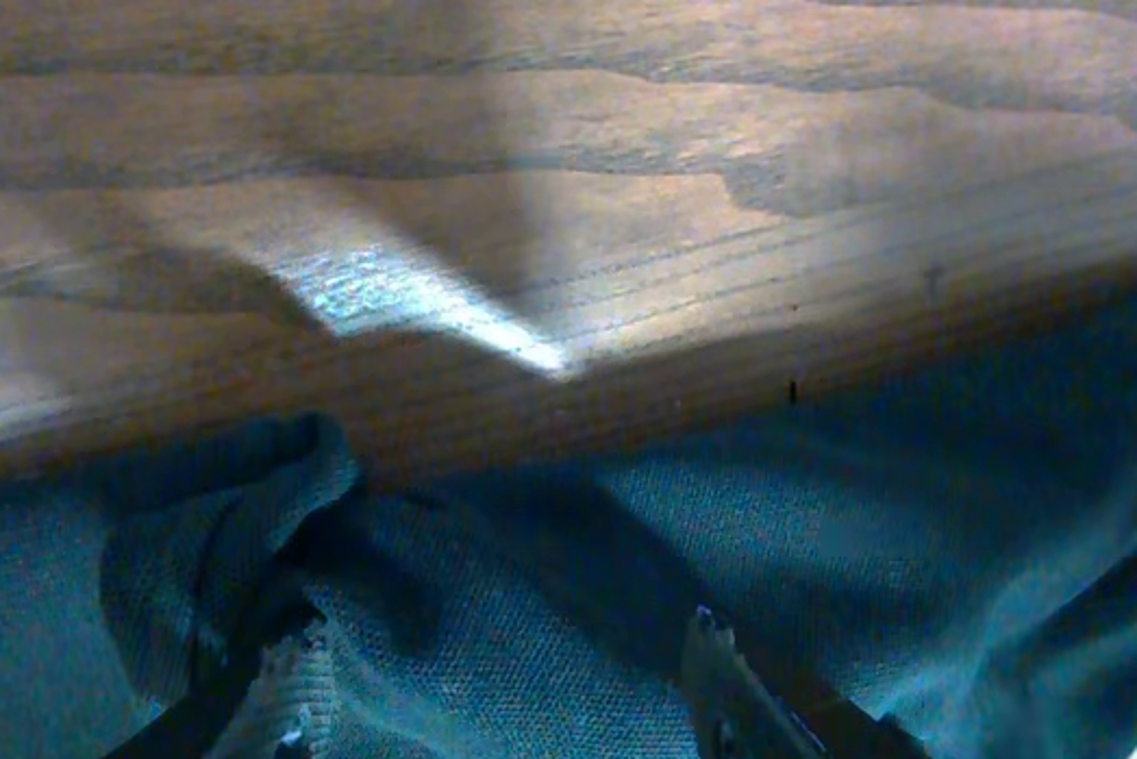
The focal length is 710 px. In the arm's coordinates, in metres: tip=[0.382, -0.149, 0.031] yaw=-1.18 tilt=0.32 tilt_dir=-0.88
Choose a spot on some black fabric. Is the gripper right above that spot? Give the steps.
Black fabric: pixel (933, 529)
Going straight down, the gripper lands at: (483, 593)
Offset right in the picture ≈ 0.093 m
Offset up in the picture ≈ -0.008 m (measured in the arm's xy plane; from this camera angle, the point appears above the landing spot)
Picture right, in the arm's axes = (cos(yaw), sin(yaw)) = (cos(-1.18), sin(-1.18)) = (0.381, -0.925)
Picture up, in the arm's axes = (-sin(yaw), cos(yaw)) = (0.925, 0.381)
Move = offset right × picture right + offset up × picture up = 0.093 × (0.381, -0.925) + (-0.008) × (0.925, 0.381) = (0.028, -0.089) m
Target = tip + move = (0.382, -0.149) + (0.028, -0.089) = (0.410, -0.238) m
Distance to move = √(0.028² + (-0.089)²) = 0.093 m
Lined up (within 0.02 m)? 0.093 ≥ 0.02, so no
